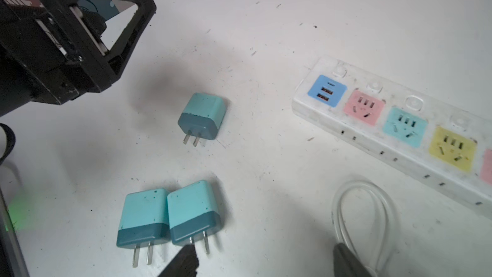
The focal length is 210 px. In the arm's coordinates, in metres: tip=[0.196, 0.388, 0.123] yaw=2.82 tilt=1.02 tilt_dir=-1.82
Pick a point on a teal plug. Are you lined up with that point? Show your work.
Teal plug: at (195, 220)
Where the gripper would land if lowered vertically: (275, 262)
Error right in the image ~ -0.069 m
Error up in the image ~ 0.030 m
Image right, in the arm's axes = (cos(yaw), sin(yaw)) = (cos(2.82), sin(2.82)) = (-0.949, 0.316)
Image up, in the arm's axes = (-sin(yaw), cos(yaw)) = (-0.316, -0.949)
Move = error right * image right + error up * image up = -0.069 * (-0.949, 0.316) + 0.030 * (-0.316, -0.949) = (0.056, -0.050) m
Target = tip + move = (0.196, 0.388) + (0.056, -0.050) = (0.252, 0.338) m
Distance to move = sqrt(0.056**2 + (-0.050)**2) = 0.075 m
Lined up (within 0.02 m)? 0.075 >= 0.02, so no
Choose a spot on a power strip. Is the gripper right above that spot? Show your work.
Power strip: at (481, 163)
Where the gripper would land if lowered vertically: (275, 262)
Error right in the image ~ 0.186 m
Error up in the image ~ 0.068 m
Image right, in the arm's axes = (cos(yaw), sin(yaw)) = (cos(2.82), sin(2.82)) = (-0.949, 0.316)
Image up, in the arm's axes = (-sin(yaw), cos(yaw)) = (-0.316, -0.949)
Move = error right * image right + error up * image up = 0.186 * (-0.949, 0.316) + 0.068 * (-0.316, -0.949) = (-0.198, -0.006) m
Target = tip + move = (0.196, 0.388) + (-0.198, -0.006) = (-0.002, 0.382) m
Distance to move = sqrt((-0.198)**2 + (-0.006)**2) = 0.198 m
Lined up (within 0.02 m)? 0.198 >= 0.02, so no
